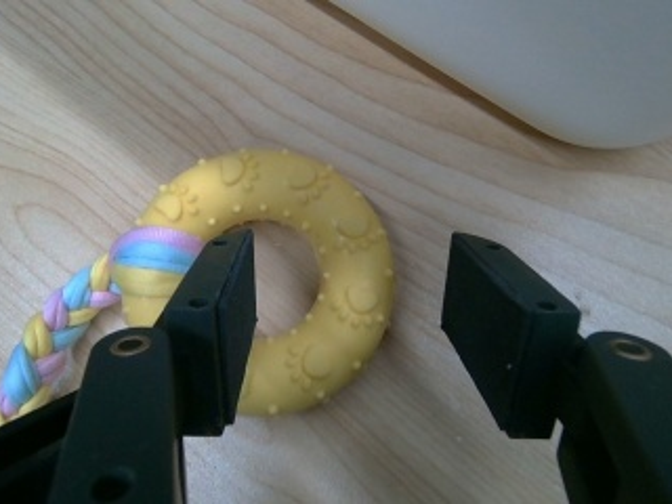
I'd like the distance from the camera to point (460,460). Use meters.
0.120
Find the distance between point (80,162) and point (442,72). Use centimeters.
11.8
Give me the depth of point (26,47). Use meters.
0.150
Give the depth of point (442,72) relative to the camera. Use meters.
0.148
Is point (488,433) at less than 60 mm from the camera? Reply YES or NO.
NO.
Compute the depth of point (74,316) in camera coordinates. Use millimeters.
117
